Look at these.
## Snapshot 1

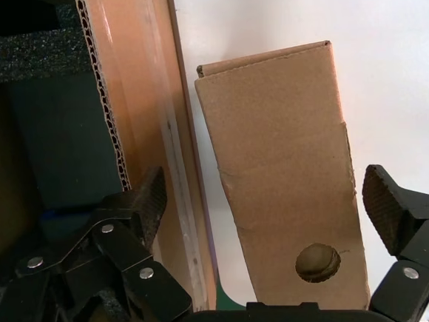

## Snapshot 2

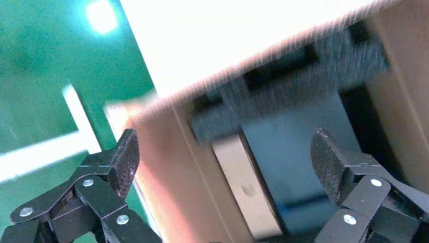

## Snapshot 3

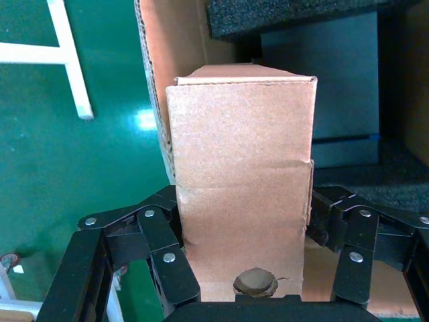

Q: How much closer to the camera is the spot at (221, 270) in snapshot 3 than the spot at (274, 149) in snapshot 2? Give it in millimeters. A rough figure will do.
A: 348mm.
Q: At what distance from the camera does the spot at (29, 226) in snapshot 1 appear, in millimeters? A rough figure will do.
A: ~501mm.
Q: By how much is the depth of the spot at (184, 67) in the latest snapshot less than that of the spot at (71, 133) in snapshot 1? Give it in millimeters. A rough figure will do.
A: 111mm.
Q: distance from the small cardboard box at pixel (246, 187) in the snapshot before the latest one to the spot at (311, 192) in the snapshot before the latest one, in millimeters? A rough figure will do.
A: ~114mm.
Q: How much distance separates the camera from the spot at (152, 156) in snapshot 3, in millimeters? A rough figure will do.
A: ~1234mm.
